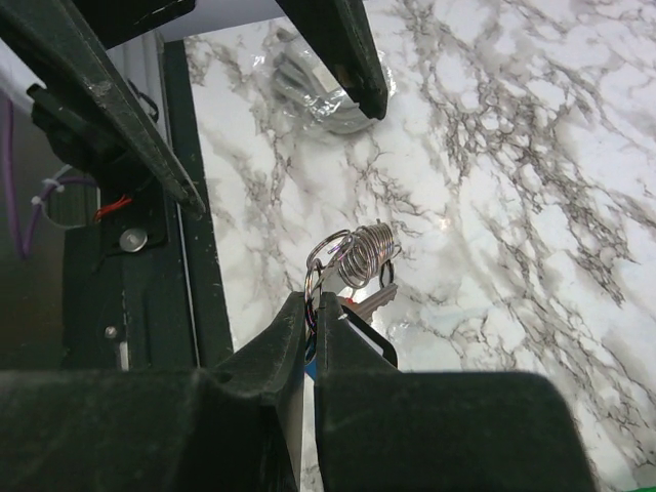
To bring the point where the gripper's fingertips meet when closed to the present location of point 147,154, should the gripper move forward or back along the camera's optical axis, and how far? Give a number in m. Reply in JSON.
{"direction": "back", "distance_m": 0.048}

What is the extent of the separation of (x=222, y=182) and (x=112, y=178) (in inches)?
4.62

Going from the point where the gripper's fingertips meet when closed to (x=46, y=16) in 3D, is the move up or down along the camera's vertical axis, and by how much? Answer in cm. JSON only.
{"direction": "up", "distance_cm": 7.2}

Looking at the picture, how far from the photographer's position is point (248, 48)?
586mm

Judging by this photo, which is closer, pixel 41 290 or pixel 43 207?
pixel 41 290

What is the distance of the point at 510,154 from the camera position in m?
0.48

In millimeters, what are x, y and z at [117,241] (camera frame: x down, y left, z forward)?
(-7, 234, 438)

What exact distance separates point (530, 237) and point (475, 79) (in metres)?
0.24

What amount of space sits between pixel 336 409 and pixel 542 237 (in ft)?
1.51

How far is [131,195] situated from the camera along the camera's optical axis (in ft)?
1.51

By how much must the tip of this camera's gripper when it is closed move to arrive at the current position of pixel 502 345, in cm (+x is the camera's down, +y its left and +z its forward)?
(7.3, -16.9, 23.1)

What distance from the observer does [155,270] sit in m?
0.43

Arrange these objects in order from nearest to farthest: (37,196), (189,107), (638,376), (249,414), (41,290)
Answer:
(249,414) < (638,376) < (41,290) < (37,196) < (189,107)

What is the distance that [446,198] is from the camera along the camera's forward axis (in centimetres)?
45.6

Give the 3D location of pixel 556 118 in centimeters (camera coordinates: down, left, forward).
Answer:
(-16.5, -28.6, 50.6)

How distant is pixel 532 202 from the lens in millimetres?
450

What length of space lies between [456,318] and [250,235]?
232mm

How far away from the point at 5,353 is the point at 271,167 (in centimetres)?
33.2

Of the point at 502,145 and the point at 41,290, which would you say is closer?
the point at 41,290

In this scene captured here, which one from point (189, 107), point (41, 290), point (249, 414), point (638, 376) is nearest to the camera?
point (249, 414)

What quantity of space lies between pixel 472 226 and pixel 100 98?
0.40m

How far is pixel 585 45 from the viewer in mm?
565

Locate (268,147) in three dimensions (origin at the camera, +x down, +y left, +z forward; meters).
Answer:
(-0.125, 0.078, 0.499)

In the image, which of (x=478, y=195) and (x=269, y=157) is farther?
(x=269, y=157)

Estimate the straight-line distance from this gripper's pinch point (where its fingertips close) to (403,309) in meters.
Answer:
0.27

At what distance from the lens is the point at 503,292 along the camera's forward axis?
1.324 feet

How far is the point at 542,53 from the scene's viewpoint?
0.56 m
